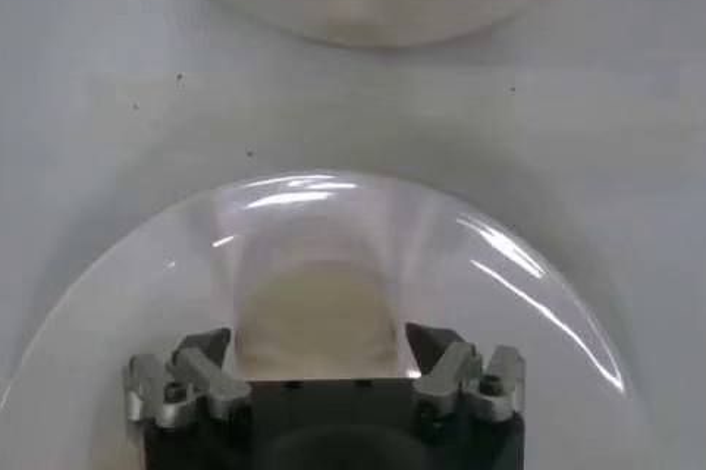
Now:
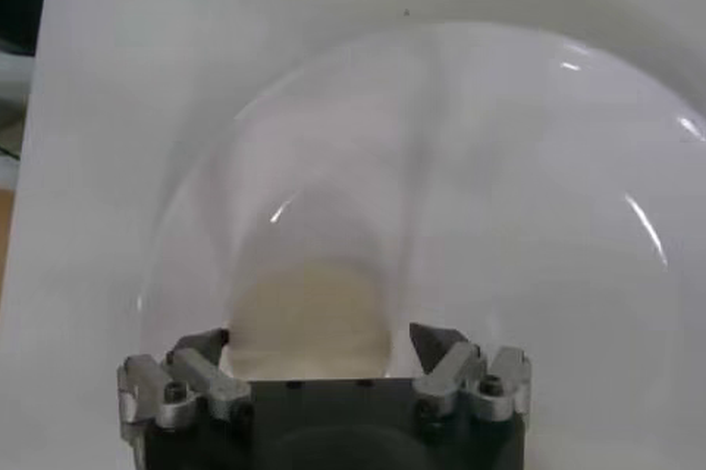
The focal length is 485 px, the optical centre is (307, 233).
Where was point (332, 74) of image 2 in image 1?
[166, 234]
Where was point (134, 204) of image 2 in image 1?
out of view
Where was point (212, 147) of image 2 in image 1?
[48, 320]
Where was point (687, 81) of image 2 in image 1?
[521, 197]
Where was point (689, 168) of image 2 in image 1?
[524, 289]
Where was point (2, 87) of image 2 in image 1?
out of view
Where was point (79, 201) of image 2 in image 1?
out of view
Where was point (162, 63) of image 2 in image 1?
[8, 226]
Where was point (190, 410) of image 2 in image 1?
on the gripper
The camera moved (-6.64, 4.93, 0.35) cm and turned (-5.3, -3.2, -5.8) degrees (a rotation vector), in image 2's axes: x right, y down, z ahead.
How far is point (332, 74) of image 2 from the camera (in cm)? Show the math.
Same point in image 1: (166, 234)
Lens distortion: small
Without the rotation = (166, 234) rotated by (5.3, 3.2, 5.8) degrees = (197, 177)
Shift in x = 197 - 332 = -135 px
Pixels from centre = 197 - 307 = -110 px
Depth = (focal length * move right - pixels from centre * move ahead) / shift = (485 * (-6.64) - (-110) * 0.35) / (-135) = (-3220.4 - (-38.5)) / (-135) = -3181.9 / (-135) = 23.6 cm
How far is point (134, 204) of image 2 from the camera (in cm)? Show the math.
Same point in image 1: out of view, so can't triangulate
Estimated depth ≈ 26.4 cm
